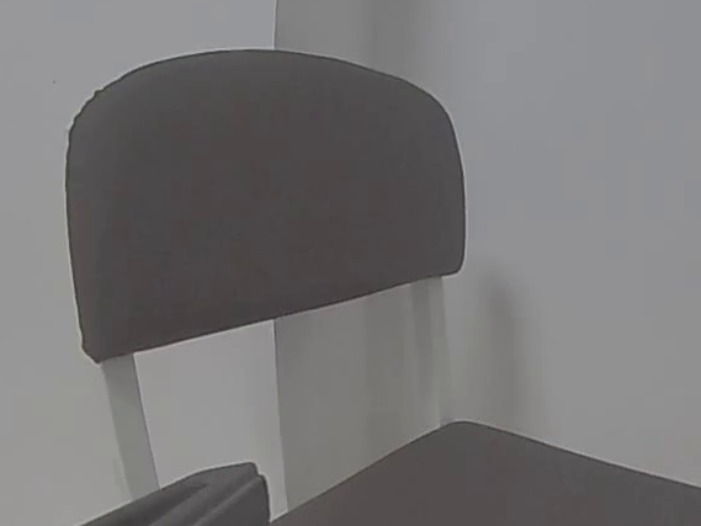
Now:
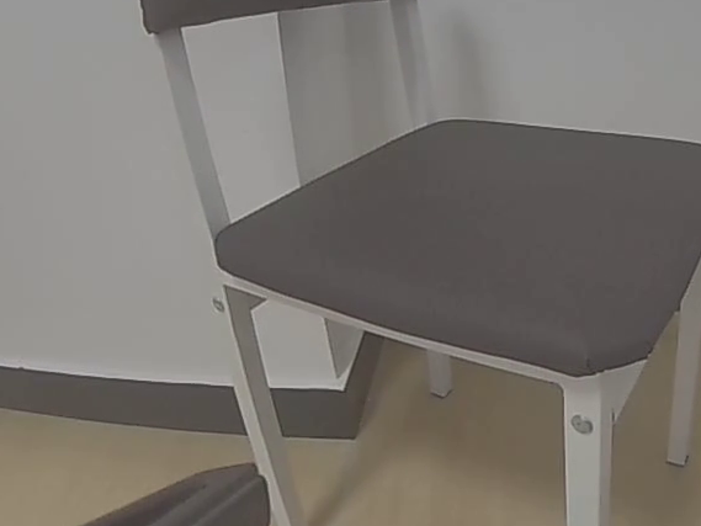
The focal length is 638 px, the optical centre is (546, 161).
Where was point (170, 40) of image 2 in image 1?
[116, 364]
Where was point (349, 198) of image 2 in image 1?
out of view
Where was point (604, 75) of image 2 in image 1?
[653, 357]
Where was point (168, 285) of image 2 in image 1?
out of view
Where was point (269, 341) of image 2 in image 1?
out of view
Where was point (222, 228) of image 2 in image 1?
out of view
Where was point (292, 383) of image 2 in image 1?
out of view
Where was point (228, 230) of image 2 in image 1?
out of view
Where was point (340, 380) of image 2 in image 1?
out of view
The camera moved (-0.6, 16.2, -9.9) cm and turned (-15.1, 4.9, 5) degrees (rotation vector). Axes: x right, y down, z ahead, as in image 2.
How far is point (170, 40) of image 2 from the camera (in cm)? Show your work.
Same point in image 1: (116, 364)
Lens distortion: too large to triangulate
Estimated depth ≈ 46.3 cm
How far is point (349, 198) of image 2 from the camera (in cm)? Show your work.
Same point in image 1: out of view, so can't triangulate
Estimated depth ≈ 54.9 cm
